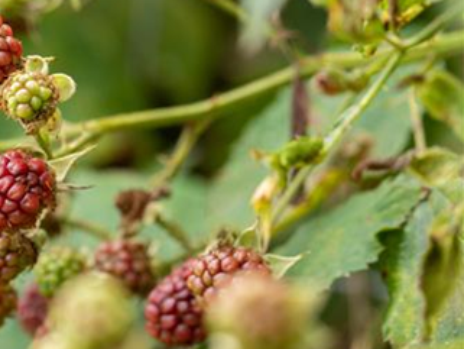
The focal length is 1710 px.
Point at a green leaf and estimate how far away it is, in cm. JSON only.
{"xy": [349, 233], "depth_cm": 30.8}
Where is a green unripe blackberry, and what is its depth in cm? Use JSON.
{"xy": [29, 99], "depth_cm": 27.0}
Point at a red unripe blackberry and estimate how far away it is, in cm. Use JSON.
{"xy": [9, 190], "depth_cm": 27.0}
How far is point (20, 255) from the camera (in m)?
0.285
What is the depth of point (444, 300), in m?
0.268
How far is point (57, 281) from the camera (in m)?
0.304
